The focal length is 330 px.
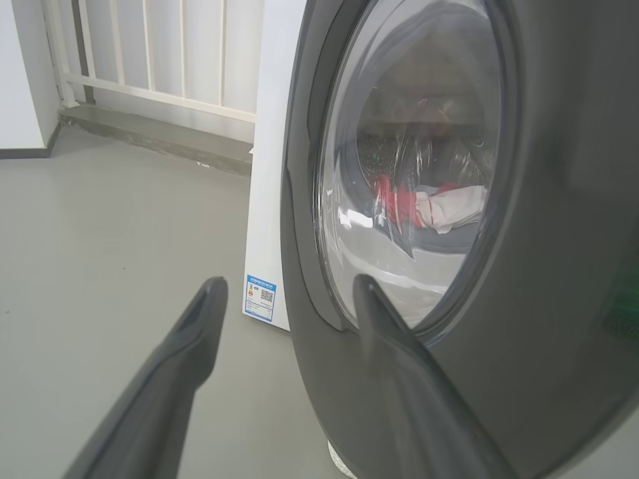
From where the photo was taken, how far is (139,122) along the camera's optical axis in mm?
1439

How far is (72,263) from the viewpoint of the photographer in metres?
0.819

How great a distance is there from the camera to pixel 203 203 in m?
1.189

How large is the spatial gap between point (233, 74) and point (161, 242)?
0.738m

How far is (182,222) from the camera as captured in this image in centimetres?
106.2

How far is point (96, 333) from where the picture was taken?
0.658 meters

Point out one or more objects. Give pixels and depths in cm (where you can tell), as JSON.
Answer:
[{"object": "white railing", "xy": [148, 46]}, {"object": "blue sticker", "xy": [260, 298], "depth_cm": 70.7}]

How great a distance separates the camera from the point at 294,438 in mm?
563

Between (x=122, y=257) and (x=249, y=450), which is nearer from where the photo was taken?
(x=249, y=450)

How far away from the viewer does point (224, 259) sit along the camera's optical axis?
0.930 m

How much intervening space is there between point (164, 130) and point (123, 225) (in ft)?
2.026

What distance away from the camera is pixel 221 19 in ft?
3.739

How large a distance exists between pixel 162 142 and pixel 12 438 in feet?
3.914

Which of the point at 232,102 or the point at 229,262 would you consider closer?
the point at 229,262

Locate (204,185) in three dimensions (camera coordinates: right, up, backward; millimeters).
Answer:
(-472, 220, -1289)

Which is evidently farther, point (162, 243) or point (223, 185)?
point (223, 185)

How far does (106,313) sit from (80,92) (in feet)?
4.448

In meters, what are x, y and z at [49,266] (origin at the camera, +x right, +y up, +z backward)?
(-0.721, -0.074, -0.796)
